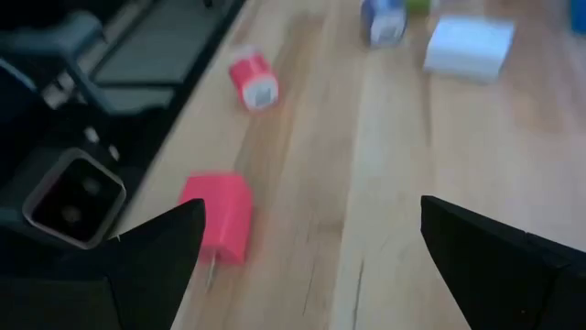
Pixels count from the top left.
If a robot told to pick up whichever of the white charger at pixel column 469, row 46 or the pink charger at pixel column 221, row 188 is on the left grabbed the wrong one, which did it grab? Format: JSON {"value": "the white charger"}
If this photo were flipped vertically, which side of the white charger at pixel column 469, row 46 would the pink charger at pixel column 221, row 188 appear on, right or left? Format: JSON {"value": "left"}
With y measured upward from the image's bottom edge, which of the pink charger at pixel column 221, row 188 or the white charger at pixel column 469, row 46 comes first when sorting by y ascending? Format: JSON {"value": "the pink charger"}
